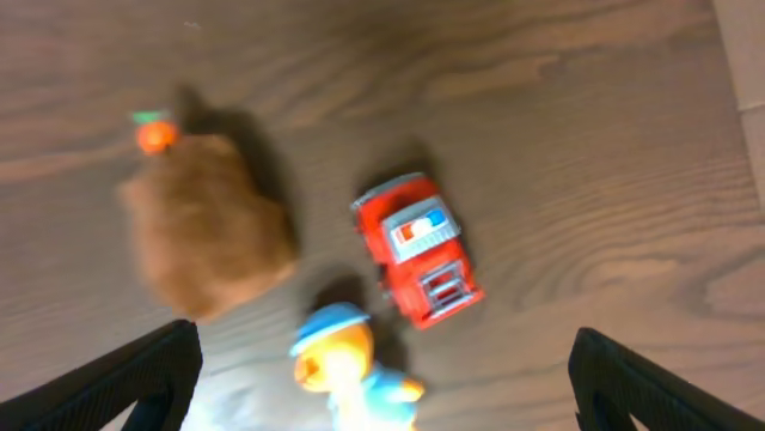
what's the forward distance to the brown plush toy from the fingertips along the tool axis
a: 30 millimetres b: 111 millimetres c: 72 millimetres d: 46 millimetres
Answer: b
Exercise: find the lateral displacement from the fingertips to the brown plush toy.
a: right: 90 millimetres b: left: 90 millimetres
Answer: b
